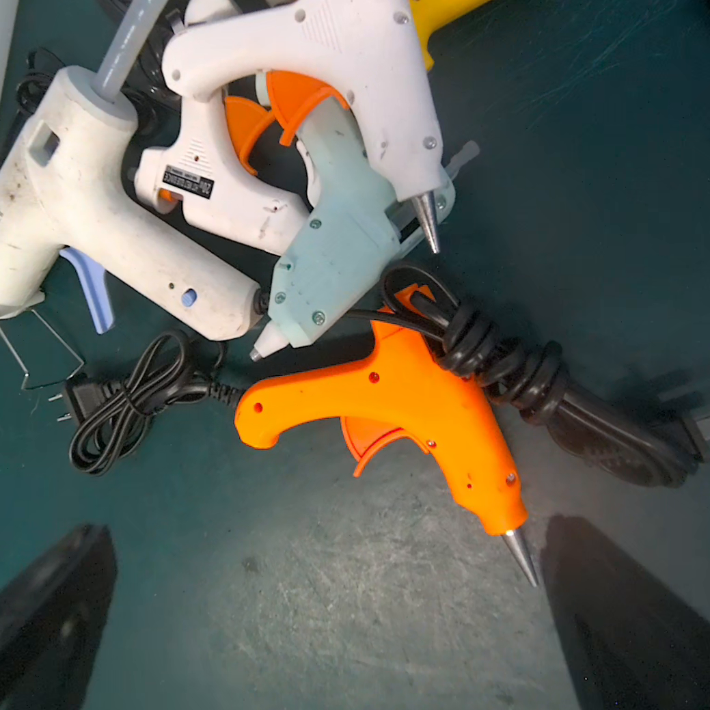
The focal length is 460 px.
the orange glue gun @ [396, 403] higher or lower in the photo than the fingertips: Higher.
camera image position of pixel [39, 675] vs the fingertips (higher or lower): Lower.
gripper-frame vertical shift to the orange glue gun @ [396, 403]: Down by 0.05 m.
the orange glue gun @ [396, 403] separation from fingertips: 0.12 m.
